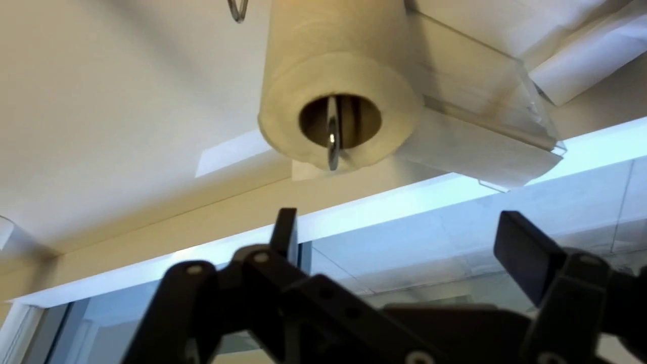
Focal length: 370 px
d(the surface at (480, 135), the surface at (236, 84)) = 374mm
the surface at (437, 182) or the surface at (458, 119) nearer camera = The surface at (458, 119)
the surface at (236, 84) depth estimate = 586mm
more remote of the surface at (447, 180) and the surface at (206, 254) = The surface at (206, 254)
